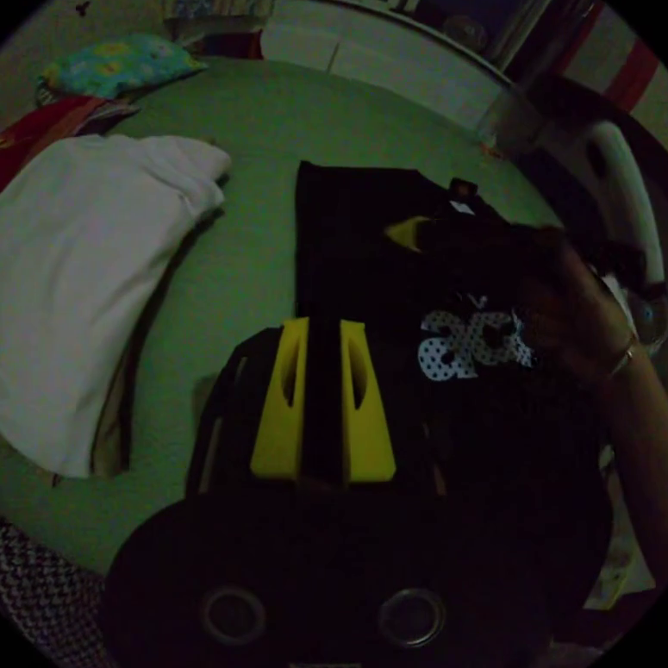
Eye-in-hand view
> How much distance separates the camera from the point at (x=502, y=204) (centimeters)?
Estimated at 46.2 cm.
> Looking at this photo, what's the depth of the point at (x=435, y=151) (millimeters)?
About 465 mm.
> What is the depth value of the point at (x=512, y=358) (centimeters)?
Its depth is about 23.3 cm.
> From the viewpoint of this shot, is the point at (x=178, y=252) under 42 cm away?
yes
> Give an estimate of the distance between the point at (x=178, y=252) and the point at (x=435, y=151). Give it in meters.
Close to 0.612 m.
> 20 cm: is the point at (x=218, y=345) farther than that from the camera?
no
